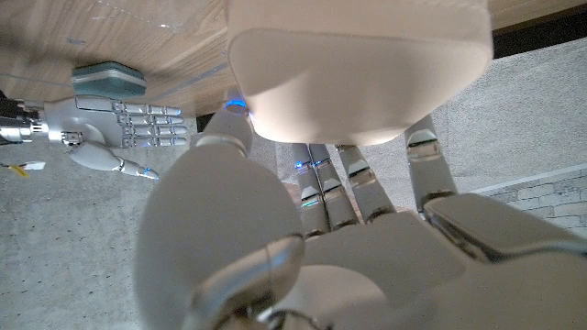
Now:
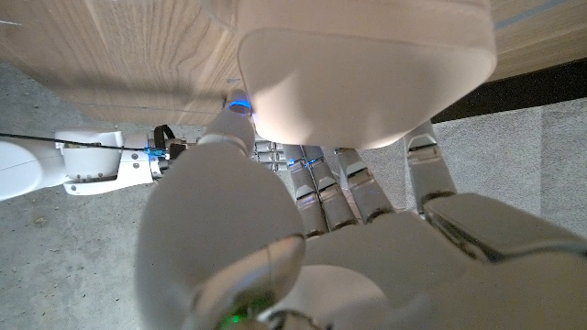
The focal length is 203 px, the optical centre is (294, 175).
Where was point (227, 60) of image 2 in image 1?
[63, 14]
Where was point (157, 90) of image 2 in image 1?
out of view
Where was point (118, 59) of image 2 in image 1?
out of view
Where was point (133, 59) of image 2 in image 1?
out of view
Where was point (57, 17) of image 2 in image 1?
out of view
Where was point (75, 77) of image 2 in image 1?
out of view
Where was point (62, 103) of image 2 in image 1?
out of view
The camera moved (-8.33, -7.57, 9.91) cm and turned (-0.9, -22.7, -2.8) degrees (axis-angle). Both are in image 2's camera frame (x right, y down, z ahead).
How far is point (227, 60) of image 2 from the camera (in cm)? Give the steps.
Match in image 1: (63, 14)
Lens distortion: small, but non-square pixels can throw off triangulation
Depth ~ 26.2 cm
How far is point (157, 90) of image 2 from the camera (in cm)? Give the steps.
Match in image 1: out of view, so can't triangulate
Depth ~ 35.9 cm
